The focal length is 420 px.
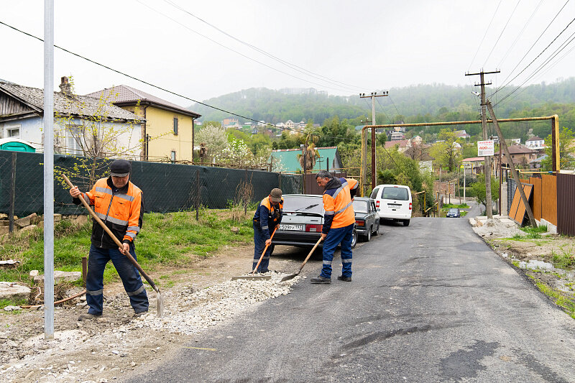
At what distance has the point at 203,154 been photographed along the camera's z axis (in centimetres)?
2906

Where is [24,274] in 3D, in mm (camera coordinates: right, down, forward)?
(-4231, 1343, 6727)

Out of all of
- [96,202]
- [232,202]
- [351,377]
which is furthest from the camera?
[232,202]

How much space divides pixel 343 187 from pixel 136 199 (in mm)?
3676

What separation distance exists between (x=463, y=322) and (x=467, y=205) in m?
72.9

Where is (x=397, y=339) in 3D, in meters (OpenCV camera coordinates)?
(1.16, 1.55, 4.39)

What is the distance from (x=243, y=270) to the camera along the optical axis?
866 centimetres

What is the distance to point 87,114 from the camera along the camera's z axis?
34.9ft

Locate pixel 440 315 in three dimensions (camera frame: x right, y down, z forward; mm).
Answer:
(1925, 1558, 5266)

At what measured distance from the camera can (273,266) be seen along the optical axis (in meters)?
9.20

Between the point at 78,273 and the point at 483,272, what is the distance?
737 centimetres

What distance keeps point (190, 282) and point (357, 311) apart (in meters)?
3.37

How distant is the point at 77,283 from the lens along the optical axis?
6.60m

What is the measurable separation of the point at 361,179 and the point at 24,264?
23.8 metres

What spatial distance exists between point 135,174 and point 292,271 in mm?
6087

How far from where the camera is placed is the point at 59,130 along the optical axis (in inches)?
412

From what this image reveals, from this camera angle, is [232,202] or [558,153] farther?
[558,153]

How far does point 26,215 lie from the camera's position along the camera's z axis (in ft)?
29.1

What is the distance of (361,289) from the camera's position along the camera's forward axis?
6.79 meters

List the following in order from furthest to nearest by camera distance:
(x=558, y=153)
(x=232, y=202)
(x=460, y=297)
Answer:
(x=558, y=153) > (x=232, y=202) > (x=460, y=297)

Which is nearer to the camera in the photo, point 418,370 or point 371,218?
point 418,370

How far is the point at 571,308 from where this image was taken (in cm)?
562
